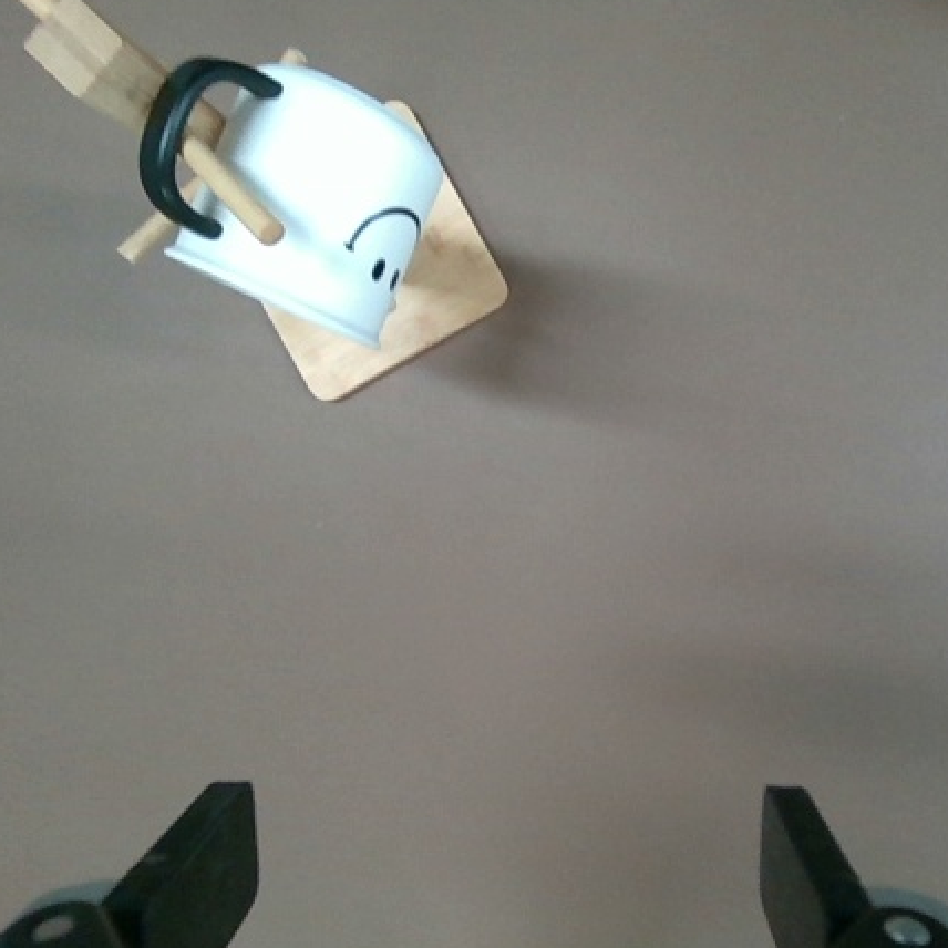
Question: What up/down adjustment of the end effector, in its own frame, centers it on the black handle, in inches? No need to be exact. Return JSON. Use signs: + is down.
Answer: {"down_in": -8}

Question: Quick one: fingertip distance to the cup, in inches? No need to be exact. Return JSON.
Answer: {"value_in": 10}

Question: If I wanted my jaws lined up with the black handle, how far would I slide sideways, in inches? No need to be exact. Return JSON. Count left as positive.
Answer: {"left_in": 5}

